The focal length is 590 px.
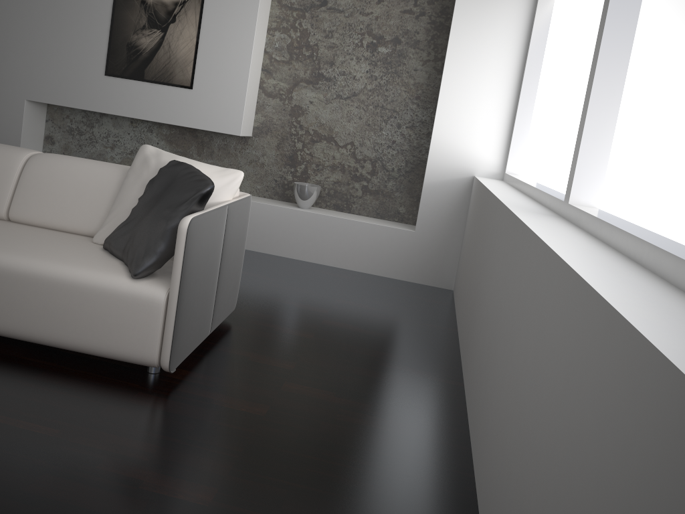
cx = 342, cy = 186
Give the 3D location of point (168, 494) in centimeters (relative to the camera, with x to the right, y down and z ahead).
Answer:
(-48, 86, 164)

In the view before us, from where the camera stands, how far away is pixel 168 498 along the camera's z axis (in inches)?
63.8

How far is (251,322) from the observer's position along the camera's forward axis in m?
3.07

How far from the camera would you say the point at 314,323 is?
126 inches

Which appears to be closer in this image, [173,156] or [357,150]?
[173,156]

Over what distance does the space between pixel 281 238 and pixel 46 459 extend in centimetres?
293

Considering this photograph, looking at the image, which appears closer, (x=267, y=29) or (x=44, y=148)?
(x=267, y=29)

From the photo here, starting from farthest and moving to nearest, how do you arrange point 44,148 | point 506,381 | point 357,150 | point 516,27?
point 44,148, point 357,150, point 516,27, point 506,381

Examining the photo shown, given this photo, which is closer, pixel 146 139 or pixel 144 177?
pixel 144 177

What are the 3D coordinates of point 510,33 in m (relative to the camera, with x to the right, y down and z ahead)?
(1.20, -1.09, 4.20)

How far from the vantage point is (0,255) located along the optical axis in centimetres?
229

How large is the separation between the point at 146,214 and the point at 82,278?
1.22 ft

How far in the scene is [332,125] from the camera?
4732 mm

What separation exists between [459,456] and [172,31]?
373 centimetres

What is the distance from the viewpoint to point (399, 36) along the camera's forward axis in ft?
15.1

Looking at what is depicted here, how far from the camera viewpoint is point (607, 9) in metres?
2.15

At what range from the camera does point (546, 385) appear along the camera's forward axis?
1.26 m

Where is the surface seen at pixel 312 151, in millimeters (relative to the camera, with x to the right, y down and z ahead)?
(-241, -281, 4771)

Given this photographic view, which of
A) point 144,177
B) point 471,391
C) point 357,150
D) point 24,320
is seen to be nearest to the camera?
point 24,320

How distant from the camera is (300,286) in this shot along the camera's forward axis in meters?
3.85

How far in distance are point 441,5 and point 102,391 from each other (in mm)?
3602

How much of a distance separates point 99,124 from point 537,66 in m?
3.58

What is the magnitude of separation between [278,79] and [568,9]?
2.23 metres
